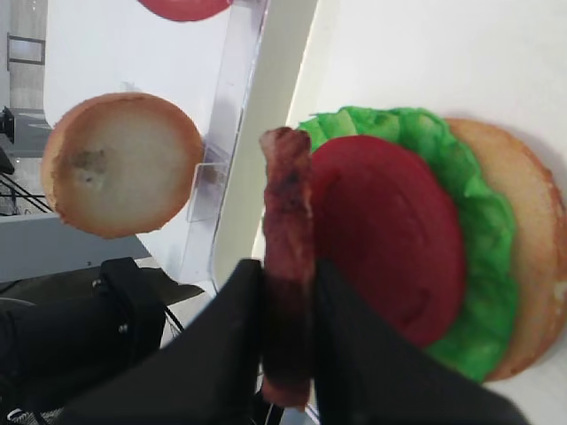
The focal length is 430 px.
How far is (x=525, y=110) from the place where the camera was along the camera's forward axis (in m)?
0.150

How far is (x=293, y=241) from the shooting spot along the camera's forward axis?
107mm

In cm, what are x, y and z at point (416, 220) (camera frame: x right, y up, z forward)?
(4.4, -0.7, 14.6)

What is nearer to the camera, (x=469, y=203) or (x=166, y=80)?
(x=469, y=203)

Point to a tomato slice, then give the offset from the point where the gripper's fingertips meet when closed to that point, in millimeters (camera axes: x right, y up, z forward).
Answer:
(381, 234), offset (35, 12, 33)

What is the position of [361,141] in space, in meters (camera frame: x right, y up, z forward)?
(0.028, 0.021, 0.157)

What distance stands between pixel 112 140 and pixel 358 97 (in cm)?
14.2

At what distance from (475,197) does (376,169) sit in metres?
0.034

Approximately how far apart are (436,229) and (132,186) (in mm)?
192

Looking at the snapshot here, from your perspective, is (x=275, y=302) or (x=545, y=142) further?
(x=545, y=142)

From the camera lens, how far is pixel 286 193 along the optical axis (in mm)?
113

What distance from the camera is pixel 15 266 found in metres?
0.822

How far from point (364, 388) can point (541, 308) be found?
0.331ft

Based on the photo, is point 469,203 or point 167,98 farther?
point 167,98

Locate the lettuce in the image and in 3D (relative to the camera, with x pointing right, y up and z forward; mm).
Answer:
(483, 240), at (64, -13, 141)

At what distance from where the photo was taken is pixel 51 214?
85.0 centimetres

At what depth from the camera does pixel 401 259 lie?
151 millimetres

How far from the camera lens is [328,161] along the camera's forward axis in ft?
0.557

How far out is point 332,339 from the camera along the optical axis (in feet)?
0.264
